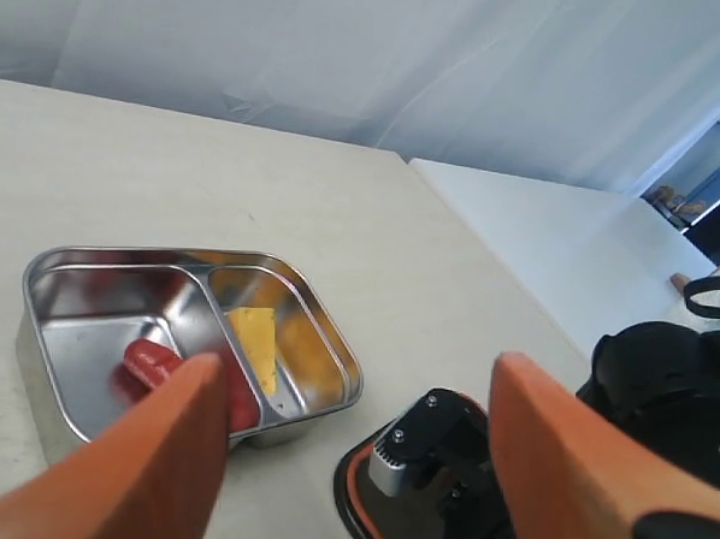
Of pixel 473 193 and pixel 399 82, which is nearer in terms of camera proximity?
pixel 399 82

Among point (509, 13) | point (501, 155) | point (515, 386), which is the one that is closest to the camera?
point (515, 386)

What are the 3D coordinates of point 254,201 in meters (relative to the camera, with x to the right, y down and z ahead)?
(-0.119, -0.077, 0.666)

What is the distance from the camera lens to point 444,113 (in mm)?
1142

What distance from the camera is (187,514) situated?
97 mm

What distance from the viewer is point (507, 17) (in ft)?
3.36

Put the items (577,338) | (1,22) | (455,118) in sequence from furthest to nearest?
(455,118) > (577,338) > (1,22)

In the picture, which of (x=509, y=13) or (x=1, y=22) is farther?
(x=509, y=13)

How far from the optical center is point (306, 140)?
0.87 m

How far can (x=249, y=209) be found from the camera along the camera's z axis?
646 millimetres

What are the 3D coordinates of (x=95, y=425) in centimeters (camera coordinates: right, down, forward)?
(-16.4, 9.6, 37.3)

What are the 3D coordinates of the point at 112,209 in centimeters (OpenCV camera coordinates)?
(-21.8, -5.3, 52.0)

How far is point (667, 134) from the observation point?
193.0 centimetres

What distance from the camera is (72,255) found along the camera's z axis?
37.5 cm

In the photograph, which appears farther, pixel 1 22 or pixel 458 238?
pixel 458 238

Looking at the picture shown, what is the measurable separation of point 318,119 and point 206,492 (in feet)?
2.93

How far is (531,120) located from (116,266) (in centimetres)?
115.4

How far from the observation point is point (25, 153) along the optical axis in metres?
0.51

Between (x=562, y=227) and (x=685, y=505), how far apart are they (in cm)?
130.0

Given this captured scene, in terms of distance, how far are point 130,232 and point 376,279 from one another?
287 millimetres

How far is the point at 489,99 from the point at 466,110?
56 mm

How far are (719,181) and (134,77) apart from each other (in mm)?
5175

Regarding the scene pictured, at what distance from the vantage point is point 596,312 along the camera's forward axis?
103.5 cm
